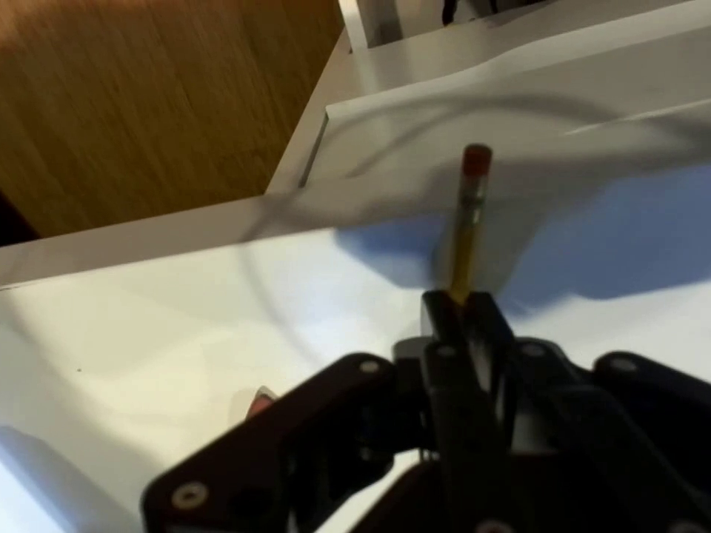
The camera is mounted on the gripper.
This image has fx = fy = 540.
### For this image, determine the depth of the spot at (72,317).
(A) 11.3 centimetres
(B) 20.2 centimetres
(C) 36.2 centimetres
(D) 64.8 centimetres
(B)

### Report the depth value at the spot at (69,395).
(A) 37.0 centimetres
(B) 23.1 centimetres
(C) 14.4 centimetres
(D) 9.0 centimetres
(B)

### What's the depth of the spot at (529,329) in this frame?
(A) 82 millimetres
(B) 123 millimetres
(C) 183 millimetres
(C)

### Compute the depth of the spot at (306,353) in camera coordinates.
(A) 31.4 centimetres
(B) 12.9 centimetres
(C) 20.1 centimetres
(C)

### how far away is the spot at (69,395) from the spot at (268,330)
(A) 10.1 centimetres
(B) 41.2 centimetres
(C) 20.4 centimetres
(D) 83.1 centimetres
(A)

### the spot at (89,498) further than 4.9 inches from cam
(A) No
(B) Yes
(B)

